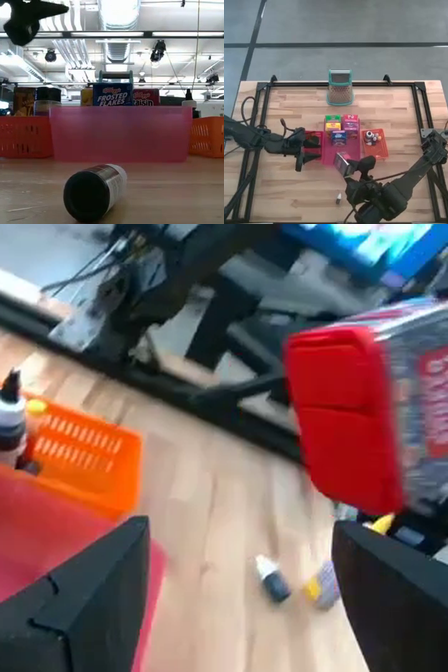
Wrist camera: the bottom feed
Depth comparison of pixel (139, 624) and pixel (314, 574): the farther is pixel (314, 574).
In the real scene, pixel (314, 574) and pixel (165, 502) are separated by 169 mm, point to point.
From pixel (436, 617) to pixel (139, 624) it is 55 mm.
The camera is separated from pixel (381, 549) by 88 mm.
